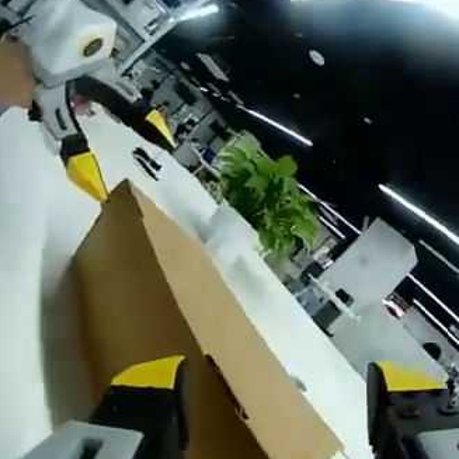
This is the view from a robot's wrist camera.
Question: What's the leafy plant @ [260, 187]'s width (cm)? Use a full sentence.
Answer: The leafy plant @ [260, 187] is roughly 17.5 cm across.

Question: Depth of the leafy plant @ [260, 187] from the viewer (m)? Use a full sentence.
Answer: The leafy plant @ [260, 187] is at a depth of 0.749 m.

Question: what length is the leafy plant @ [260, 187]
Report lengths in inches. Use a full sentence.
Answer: In the real world, the longest dimension of the leafy plant @ [260, 187] is about 12.9 in.

